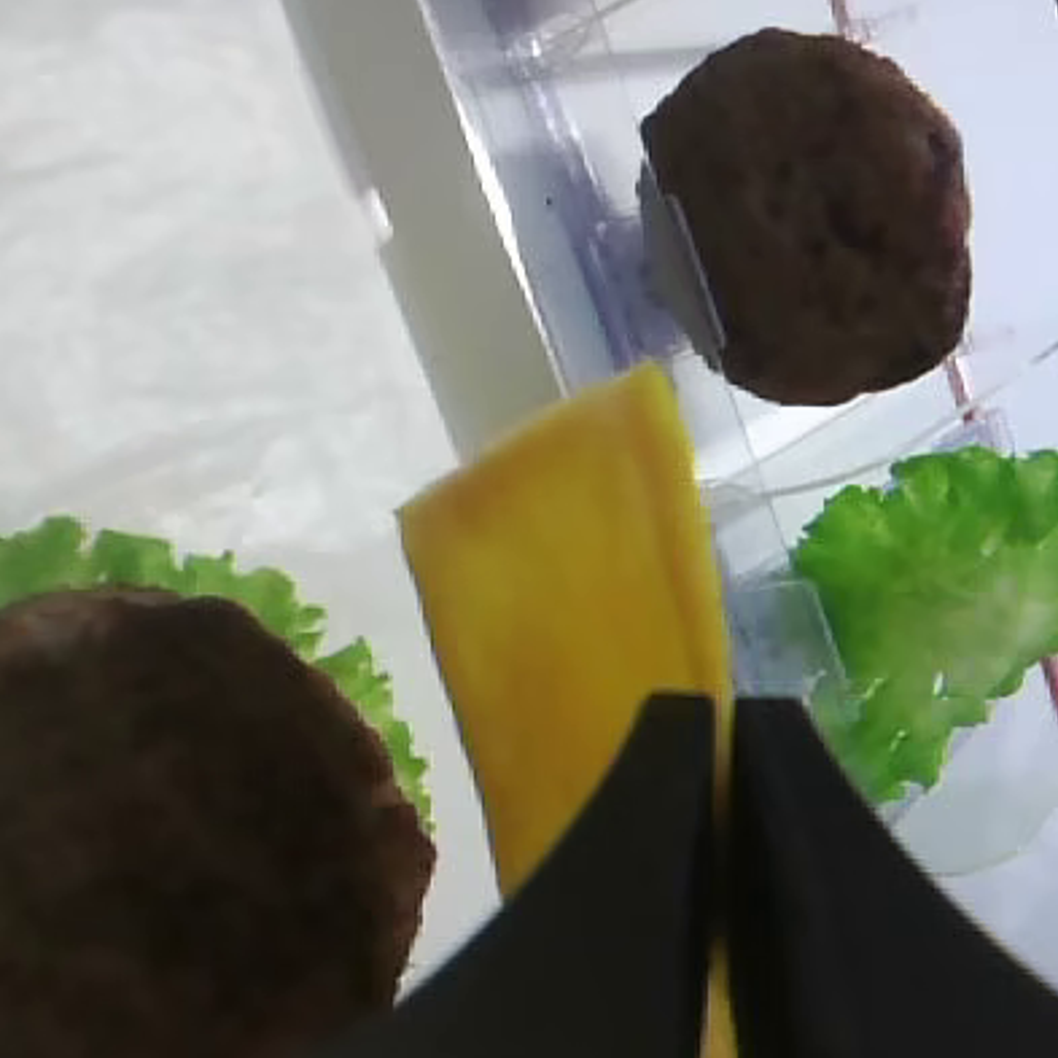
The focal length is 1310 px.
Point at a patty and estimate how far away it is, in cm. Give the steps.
Pixel: (814, 173)
Edges: (765, 31), (886, 388)
Size in pixels = sqrt((886 - 765)**2 + (388 - 31)**2) = 377 px
True size ~ 8.6 cm
Depth = focal length * true size / size in pixels = 1310 * 8.6 / 377 = 29.9 cm
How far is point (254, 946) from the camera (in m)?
0.187
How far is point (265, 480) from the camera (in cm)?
24.6
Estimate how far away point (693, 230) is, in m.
0.319
